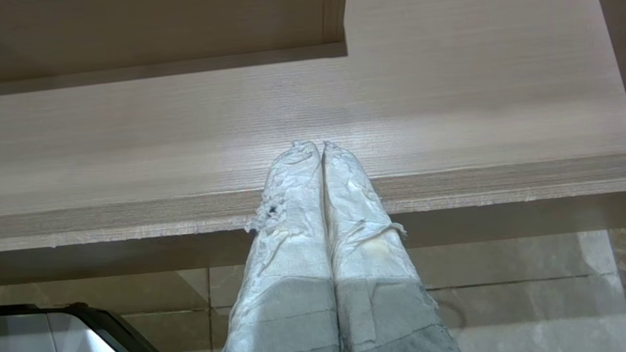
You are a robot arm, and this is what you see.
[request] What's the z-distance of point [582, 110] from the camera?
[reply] roughly 429 millimeters
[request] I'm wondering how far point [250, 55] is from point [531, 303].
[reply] roughly 507 millimeters
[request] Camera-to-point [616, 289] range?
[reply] roughly 635 millimeters
